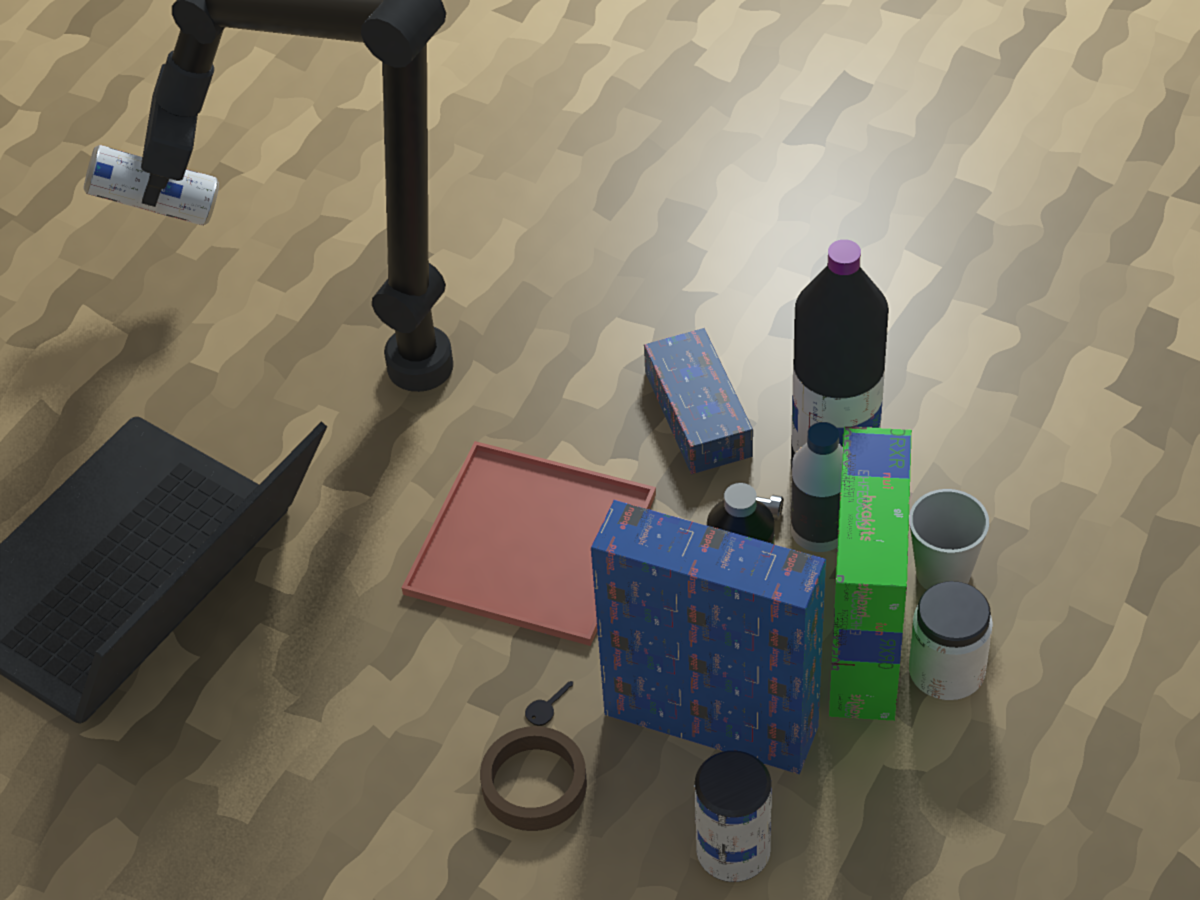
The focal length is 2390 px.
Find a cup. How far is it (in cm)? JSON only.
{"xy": [947, 536], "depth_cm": 232.0}
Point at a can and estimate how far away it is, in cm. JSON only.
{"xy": [733, 815], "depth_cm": 203.0}
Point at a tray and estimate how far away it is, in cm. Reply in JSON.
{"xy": [520, 541], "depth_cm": 236.8}
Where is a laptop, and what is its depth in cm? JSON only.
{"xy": [125, 558], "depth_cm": 236.5}
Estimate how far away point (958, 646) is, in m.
2.161
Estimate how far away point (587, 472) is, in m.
2.407
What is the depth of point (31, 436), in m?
2.487
